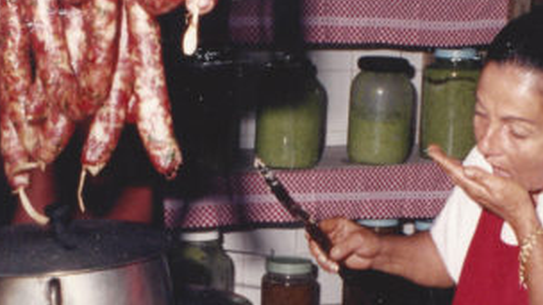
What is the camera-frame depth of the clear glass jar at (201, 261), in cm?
439.1
